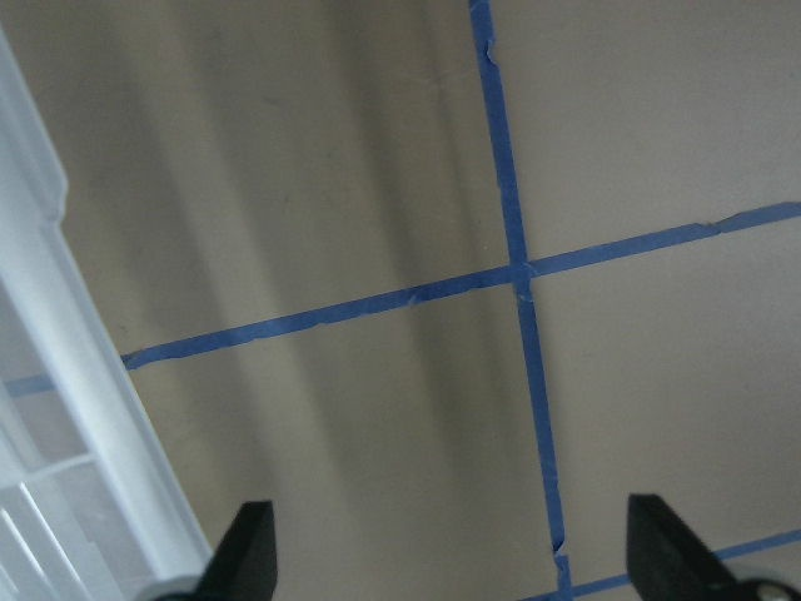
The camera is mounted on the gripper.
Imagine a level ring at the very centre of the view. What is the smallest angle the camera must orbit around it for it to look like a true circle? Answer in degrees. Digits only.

20

